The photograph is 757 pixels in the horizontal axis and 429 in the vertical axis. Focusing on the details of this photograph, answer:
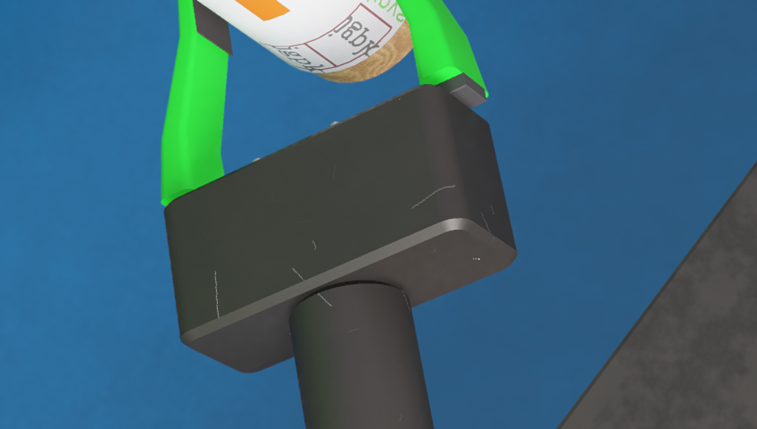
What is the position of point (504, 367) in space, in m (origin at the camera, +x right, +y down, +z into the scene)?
(0.103, 0.125, 1.731)

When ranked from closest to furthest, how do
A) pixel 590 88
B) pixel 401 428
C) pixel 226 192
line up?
1. pixel 401 428
2. pixel 226 192
3. pixel 590 88

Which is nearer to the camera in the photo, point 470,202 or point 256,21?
point 470,202

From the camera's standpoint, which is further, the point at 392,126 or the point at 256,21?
the point at 256,21

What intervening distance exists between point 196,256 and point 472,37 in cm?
107.3

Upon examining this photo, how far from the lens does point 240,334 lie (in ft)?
2.511

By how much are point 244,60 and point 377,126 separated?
1.082m

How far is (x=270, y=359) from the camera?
0.788 m

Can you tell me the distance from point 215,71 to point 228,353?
0.121 meters

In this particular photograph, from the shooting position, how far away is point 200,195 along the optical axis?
2.560ft

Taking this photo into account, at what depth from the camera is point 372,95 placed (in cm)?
180.7

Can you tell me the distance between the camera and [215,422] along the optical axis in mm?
1723

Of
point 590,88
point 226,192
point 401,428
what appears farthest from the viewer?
point 590,88

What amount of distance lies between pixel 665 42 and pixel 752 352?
0.779 metres

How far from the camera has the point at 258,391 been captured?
173.0 centimetres

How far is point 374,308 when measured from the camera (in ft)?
2.410

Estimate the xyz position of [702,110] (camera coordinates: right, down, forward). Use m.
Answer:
(0.274, -0.088, 1.796)

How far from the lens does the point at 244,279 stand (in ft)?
2.482

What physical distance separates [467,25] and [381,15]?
3.280 ft

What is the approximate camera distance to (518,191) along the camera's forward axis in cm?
177.8

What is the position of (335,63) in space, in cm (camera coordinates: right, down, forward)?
(-1.7, -6.0, 84.4)

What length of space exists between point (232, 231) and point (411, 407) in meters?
0.098
